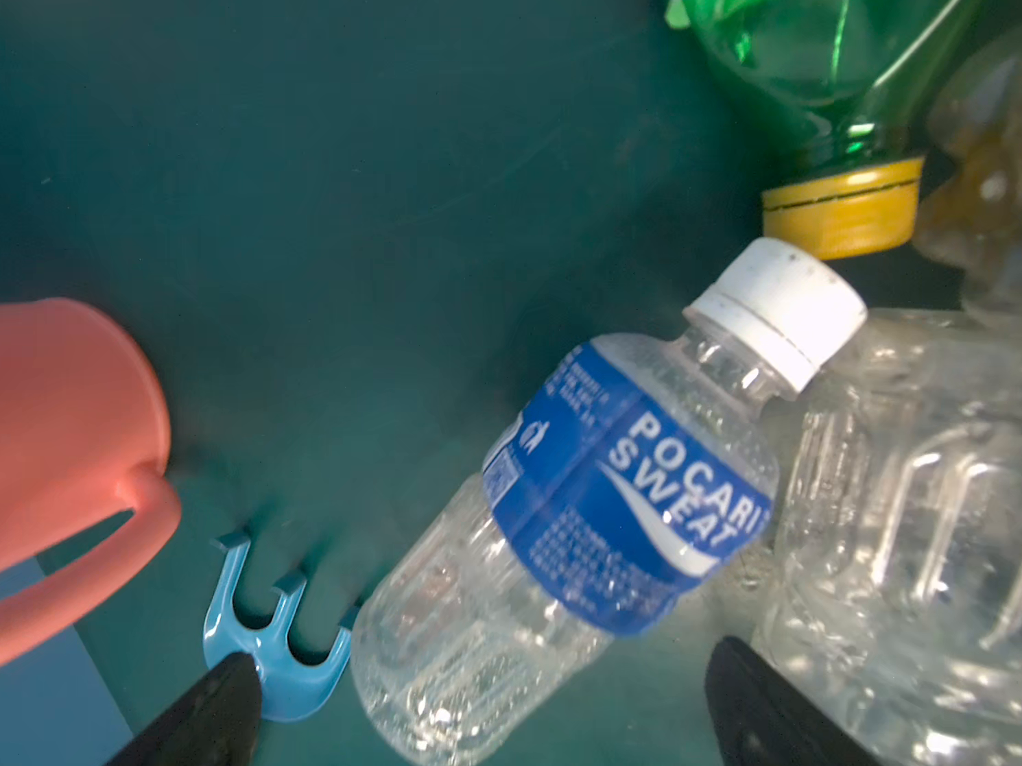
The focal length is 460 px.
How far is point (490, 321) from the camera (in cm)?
16.0
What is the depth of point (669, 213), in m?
0.139
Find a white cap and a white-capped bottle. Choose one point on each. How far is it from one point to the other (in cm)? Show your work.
White cap: pixel (778, 298), depth ≈ 10.1 cm
White-capped bottle: pixel (622, 489), depth ≈ 10.0 cm
Difference in the image plane ≈ 5.3 cm
Depth difference = 10.1 − 10.0 = 0.1 cm
Distance = √(difference in the image plane² + depth difference²) = √(5.3² + 0.1²) = 5.3 cm
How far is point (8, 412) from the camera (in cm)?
15.0
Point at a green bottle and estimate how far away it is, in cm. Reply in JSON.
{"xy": [828, 32], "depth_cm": 10.0}
